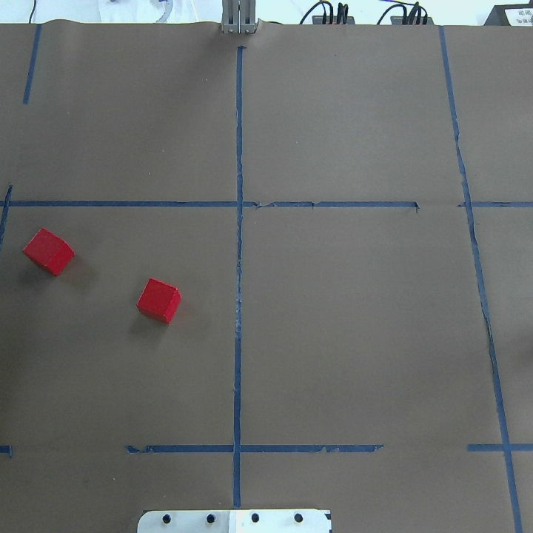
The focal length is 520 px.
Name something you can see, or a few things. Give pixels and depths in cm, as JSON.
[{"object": "aluminium frame post", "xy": [238, 17], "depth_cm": 99.1}]
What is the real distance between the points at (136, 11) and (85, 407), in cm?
90.0
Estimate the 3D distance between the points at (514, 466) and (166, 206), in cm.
67.6
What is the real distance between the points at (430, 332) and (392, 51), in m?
0.564
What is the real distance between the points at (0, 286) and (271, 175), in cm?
49.0
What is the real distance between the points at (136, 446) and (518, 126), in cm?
86.9
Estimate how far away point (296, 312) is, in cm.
83.1
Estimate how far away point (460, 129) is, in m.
0.957
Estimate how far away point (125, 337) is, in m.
0.818
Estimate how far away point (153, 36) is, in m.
1.025
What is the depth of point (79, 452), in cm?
75.5
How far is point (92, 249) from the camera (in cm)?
86.3
